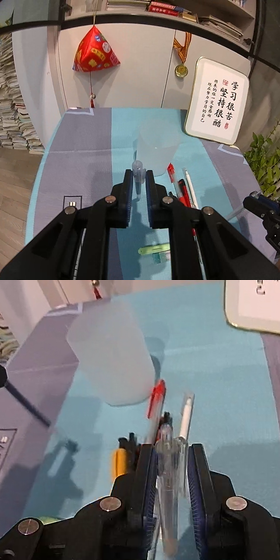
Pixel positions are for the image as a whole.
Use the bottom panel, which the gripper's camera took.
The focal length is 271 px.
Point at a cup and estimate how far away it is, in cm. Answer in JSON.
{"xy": [114, 354], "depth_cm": 24.8}
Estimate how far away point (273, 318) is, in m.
0.319
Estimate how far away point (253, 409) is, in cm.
26.0
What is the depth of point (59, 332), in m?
0.459
